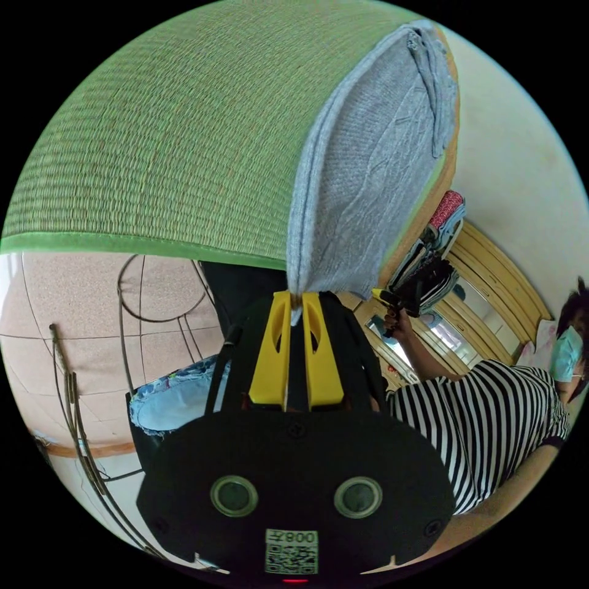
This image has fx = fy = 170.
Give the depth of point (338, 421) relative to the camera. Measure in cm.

About 4.9 centimeters.

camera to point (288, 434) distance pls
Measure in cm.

About 4.6 centimeters.

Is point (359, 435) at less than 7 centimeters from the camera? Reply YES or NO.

YES.

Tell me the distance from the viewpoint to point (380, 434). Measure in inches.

About 1.7 inches.

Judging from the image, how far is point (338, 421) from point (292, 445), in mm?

About 17 millimeters.

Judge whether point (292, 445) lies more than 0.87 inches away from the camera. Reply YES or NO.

YES.

